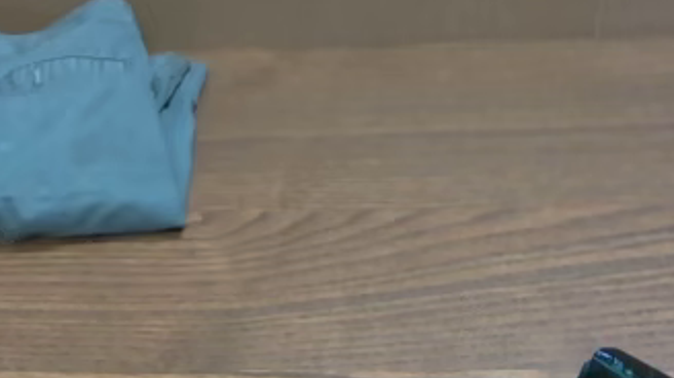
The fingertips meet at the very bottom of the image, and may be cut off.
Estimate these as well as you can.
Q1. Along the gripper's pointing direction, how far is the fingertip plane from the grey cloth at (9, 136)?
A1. 31.9 cm

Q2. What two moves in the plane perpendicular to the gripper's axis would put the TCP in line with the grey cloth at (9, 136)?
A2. 16.7 cm left, then 11.7 cm down

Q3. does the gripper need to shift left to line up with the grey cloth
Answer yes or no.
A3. yes

